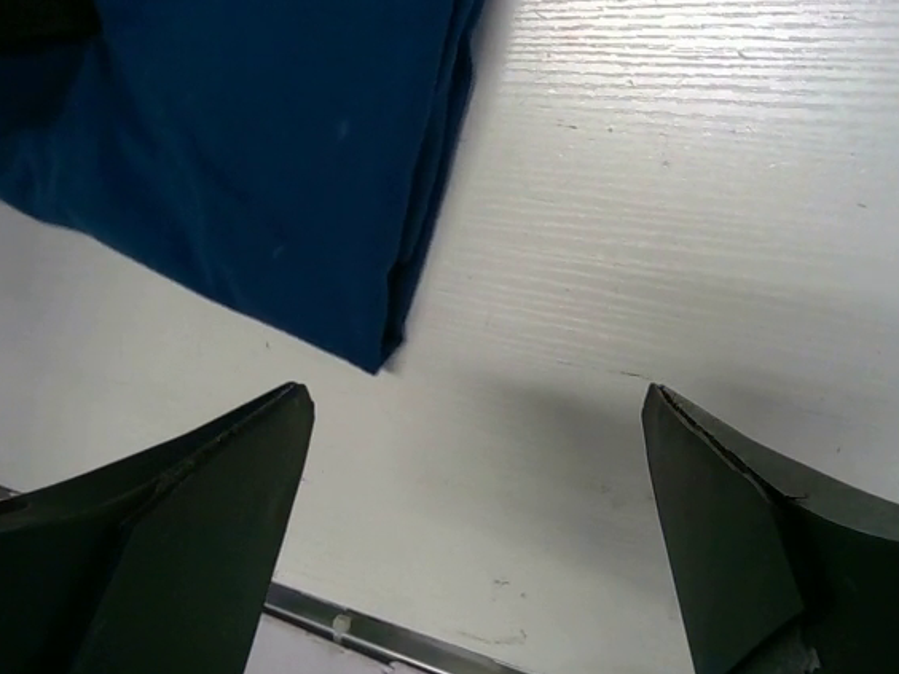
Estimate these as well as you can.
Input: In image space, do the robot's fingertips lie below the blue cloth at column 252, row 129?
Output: Yes.
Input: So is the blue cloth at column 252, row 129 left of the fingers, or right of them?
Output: Left.
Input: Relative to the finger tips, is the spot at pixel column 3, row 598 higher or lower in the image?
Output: Lower.
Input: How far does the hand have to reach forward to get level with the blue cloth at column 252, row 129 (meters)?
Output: 0.148 m.
